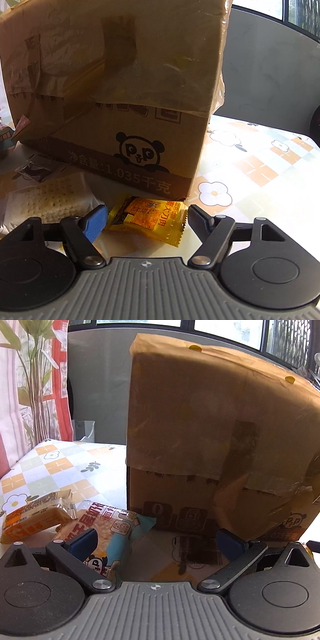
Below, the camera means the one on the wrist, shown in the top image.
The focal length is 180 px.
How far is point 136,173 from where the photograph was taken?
0.18m

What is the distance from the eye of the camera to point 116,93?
0.434 ft

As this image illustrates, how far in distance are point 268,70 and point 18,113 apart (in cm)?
156.8

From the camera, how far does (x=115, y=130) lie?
0.16m

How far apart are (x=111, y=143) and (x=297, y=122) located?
70.66 inches

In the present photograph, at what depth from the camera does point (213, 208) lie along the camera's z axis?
0.18m

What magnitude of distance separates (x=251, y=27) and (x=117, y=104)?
1.44 meters

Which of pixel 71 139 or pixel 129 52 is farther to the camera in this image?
pixel 71 139

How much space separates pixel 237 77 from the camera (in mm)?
1237

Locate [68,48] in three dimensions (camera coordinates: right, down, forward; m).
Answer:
(-0.079, -0.100, 0.126)

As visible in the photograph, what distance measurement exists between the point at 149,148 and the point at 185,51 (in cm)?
8.6

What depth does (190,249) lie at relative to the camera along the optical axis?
5.60 inches

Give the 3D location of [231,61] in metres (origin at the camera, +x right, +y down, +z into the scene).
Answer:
(0.553, -0.737, 1.171)

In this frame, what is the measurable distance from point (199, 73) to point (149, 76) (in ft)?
0.12

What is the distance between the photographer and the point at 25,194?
151 millimetres

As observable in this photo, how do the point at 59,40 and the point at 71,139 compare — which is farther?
the point at 71,139

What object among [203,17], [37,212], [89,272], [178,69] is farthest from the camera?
[37,212]

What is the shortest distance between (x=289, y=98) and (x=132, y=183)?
5.406 feet

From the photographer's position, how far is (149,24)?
0.10 m

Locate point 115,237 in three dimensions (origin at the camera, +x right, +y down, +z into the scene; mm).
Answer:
(-38, 69, 148)

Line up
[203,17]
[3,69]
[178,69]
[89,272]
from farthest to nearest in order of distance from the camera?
[3,69] > [178,69] > [203,17] > [89,272]

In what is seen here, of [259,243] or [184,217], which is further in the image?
[184,217]

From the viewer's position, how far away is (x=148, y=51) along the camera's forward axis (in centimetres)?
11.2
